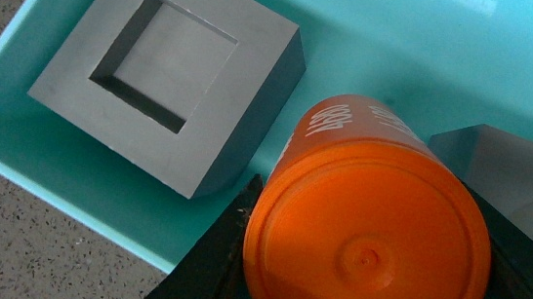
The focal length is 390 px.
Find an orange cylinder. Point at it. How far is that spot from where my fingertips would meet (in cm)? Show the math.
Where the fingertips would meet: at (342, 186), depth ≈ 10.0 cm
Orange cylinder: at (366, 238), depth ≈ 7.1 cm
Ahead = object depth − fingertip depth = 7.1 − 10.0 = -2.9 cm
Right of the fingertips ≈ 0.2 cm
Down from the fingertips ≈ 0.3 cm
Distance = √(ahead² + right² + down²) = √((-2.9)² + 0.2² + 0.3²) = 2.9 cm
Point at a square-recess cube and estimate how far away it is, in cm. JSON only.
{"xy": [178, 70], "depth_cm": 18.6}
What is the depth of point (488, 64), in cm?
25.0
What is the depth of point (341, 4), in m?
0.26
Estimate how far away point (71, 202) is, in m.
0.15
